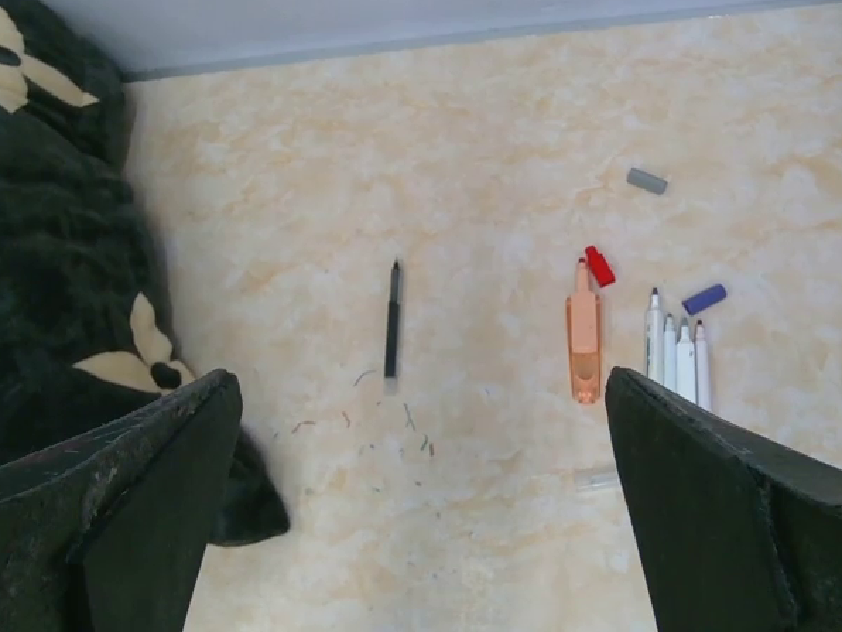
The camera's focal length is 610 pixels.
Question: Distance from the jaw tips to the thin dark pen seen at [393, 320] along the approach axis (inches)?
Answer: Around 9.6 inches to go.

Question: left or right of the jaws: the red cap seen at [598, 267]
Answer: Pretty sure it's right.

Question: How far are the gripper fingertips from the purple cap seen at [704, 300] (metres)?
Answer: The gap is 0.369 metres.

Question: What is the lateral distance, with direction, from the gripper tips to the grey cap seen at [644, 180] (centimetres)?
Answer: Roughly 17.4 centimetres right for the grey cap seen at [644, 180].

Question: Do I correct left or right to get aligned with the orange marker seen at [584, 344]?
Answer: Hmm, right.

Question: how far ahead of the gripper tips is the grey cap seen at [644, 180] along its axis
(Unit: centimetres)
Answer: 31.7 centimetres along the approach axis.

